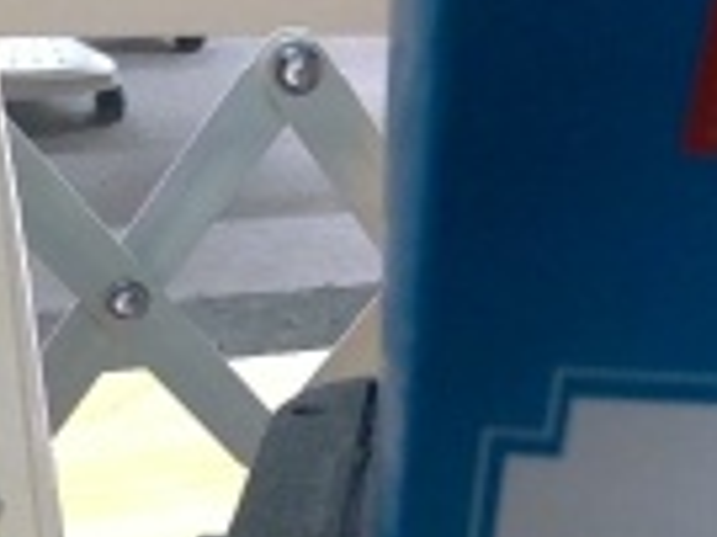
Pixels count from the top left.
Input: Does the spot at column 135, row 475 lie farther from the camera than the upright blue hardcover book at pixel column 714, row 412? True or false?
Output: True
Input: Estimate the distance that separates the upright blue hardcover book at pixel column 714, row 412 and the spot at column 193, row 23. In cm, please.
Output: 143.9 centimetres
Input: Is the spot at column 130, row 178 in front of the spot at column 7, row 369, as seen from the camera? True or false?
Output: False
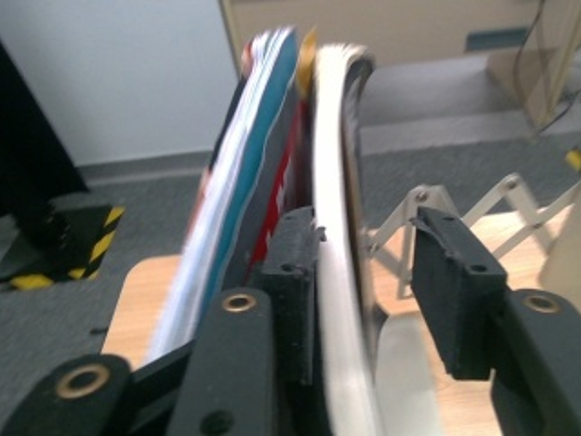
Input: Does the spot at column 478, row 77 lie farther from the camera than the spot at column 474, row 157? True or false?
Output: True
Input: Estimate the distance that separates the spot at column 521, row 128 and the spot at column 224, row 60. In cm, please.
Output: 123.2 centimetres
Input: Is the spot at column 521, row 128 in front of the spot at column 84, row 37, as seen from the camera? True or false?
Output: False
